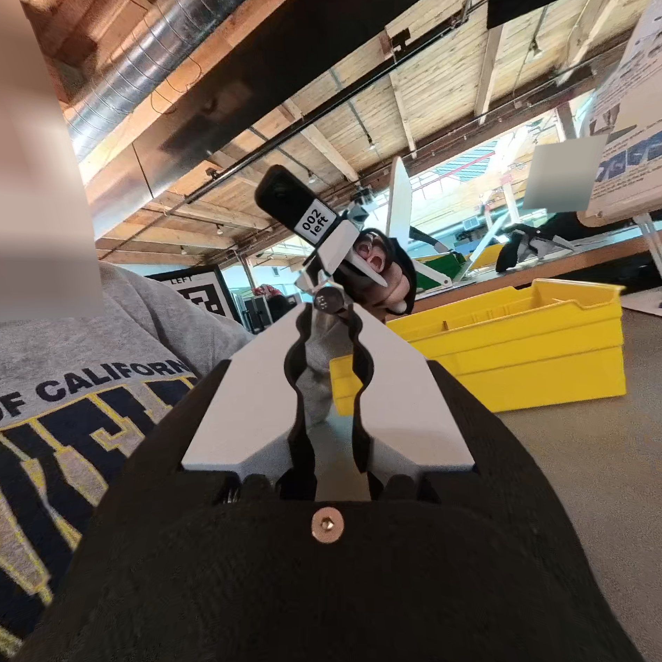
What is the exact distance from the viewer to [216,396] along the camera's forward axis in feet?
0.27

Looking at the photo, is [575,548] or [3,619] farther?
[3,619]

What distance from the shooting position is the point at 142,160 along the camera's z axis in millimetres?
2662

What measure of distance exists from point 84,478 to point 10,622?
0.232 feet

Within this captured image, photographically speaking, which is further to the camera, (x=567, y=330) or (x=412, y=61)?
(x=412, y=61)

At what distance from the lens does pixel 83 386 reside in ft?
0.78

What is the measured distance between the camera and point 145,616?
40mm

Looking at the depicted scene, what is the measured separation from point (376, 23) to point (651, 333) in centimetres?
238.0

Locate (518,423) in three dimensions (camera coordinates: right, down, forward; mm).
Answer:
(181, 91, 274)

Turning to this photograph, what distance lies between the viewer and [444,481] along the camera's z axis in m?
0.06

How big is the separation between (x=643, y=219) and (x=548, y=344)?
0.43 metres

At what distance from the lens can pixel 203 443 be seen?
0.07 metres

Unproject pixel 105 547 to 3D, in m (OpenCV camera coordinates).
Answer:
(-0.041, 0.039, 0.051)

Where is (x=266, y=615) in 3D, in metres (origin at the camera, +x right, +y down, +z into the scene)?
(-0.009, 0.041, 0.040)

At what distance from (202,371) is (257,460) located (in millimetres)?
350

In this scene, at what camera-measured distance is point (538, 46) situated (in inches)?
154.48

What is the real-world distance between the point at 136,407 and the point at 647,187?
2.487 ft

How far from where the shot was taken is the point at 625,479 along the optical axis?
181mm

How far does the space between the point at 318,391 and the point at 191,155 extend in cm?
297.8

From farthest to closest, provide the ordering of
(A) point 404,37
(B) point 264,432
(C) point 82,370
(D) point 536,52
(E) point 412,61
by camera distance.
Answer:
(D) point 536,52
(E) point 412,61
(A) point 404,37
(C) point 82,370
(B) point 264,432

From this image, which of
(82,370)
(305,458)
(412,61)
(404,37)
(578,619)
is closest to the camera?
(578,619)

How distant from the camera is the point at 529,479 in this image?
6.1cm

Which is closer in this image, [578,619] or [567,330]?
[578,619]
